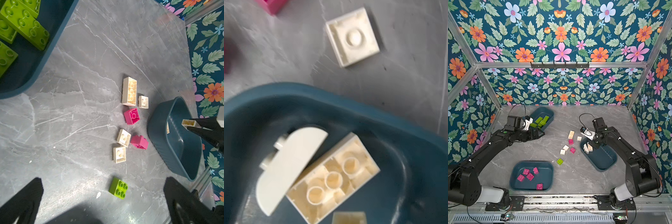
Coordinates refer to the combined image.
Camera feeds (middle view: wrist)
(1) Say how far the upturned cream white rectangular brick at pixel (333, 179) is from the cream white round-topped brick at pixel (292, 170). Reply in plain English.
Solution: Estimated: 1.3 inches.
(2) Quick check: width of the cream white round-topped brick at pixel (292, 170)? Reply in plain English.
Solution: Just about 0.9 inches.
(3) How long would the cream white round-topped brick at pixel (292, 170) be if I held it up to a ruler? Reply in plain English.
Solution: around 2.2 inches
